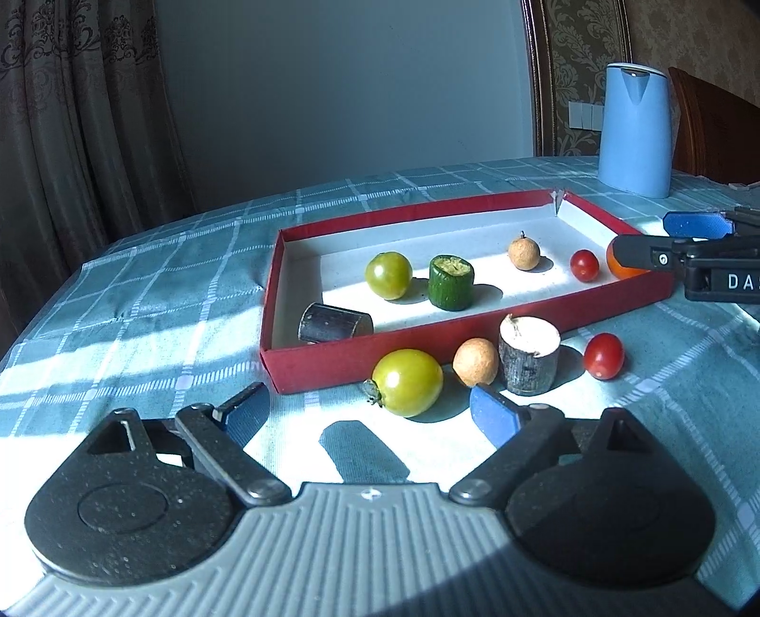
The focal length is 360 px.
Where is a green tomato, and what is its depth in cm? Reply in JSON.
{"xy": [389, 273], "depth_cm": 24.8}
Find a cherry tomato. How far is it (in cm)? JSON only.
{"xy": [605, 354], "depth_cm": 16.4}
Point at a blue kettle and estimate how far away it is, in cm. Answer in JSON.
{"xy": [637, 138], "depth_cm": 41.4}
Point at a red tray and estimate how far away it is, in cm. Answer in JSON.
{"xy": [320, 260], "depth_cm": 33.6}
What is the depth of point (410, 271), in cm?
25.6
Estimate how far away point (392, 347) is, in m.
0.184
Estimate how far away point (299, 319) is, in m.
0.256
